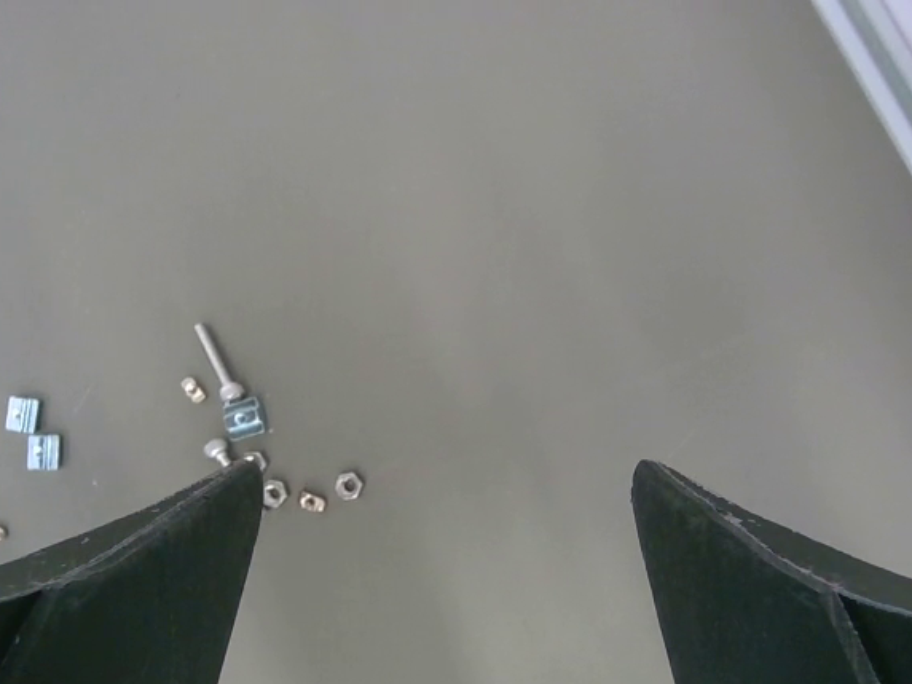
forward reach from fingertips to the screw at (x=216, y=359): 15.1 centimeters
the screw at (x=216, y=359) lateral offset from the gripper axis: 12.9 centimeters left
